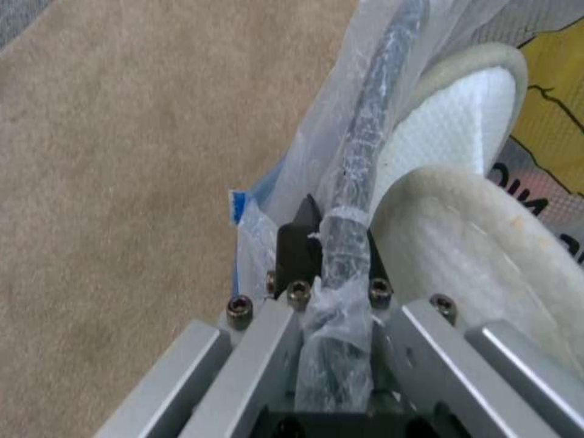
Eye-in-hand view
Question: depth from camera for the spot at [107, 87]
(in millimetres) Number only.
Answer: 419

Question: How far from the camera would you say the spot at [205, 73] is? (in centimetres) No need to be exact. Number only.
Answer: 45

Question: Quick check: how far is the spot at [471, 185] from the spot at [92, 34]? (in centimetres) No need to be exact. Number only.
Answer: 53

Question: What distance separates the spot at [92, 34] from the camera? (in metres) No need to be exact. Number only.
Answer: 0.44

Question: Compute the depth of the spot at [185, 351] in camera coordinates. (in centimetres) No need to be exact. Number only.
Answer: 8

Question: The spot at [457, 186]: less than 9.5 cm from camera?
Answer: no

